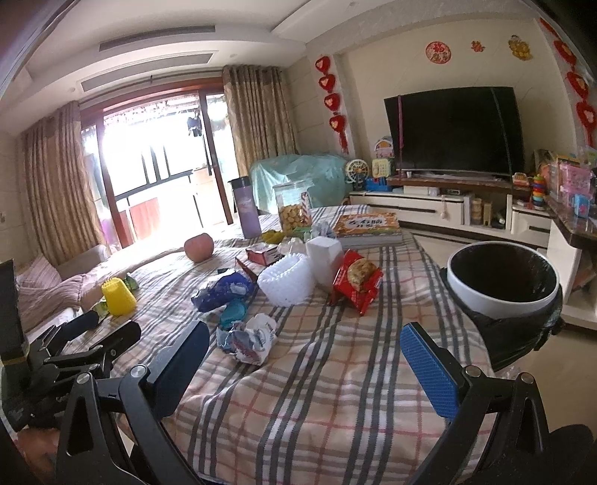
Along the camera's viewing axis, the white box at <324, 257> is 31.5 centimetres out.
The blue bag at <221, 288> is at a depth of 34.3 centimetres.
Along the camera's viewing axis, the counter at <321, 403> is 17.7 centimetres out.
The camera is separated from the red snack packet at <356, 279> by 30.1 centimetres.
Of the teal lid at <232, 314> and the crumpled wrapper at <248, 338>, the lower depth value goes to the crumpled wrapper.
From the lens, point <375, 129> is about 203.4 centimetres away.
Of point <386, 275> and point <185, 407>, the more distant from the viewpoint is point <386, 275>.
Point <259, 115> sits 246.2 centimetres from the camera.
